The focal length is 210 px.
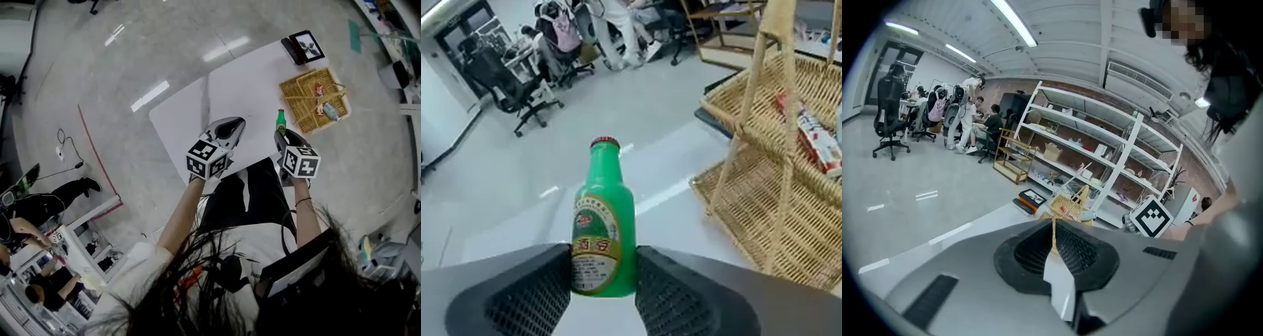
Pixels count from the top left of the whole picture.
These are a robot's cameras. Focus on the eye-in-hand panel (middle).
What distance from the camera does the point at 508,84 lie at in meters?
1.73

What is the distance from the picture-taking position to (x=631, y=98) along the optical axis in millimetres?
1752

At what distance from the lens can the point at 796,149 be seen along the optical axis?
0.14 meters

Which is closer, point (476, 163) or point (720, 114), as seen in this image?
point (720, 114)

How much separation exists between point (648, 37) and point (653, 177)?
2.06 metres

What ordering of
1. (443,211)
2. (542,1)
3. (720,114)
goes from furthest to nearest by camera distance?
(542,1) → (443,211) → (720,114)

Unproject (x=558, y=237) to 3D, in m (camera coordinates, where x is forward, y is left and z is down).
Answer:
(0.447, 0.162, 0.163)

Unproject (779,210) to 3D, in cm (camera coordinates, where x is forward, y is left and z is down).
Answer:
(16.4, -12.8, 3.9)

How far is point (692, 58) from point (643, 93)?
26.76 inches

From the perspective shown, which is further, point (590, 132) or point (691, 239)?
point (590, 132)

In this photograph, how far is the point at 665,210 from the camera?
0.41 meters

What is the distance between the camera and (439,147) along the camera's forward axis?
303.3 centimetres

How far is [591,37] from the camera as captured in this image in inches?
80.14

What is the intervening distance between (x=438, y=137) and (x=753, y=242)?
186.71 inches

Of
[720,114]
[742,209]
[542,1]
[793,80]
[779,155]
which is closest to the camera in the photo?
[793,80]

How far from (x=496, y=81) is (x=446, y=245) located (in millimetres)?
1565

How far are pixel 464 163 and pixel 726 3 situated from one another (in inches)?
138.40

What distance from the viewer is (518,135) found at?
84.43 inches

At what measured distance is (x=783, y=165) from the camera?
14.8cm

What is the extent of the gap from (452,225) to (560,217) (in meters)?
1.73

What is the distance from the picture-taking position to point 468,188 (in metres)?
1.78

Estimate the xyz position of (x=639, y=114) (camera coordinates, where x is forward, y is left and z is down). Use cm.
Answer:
(152.0, -6.6, -39.9)

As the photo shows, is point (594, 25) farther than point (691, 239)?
Yes
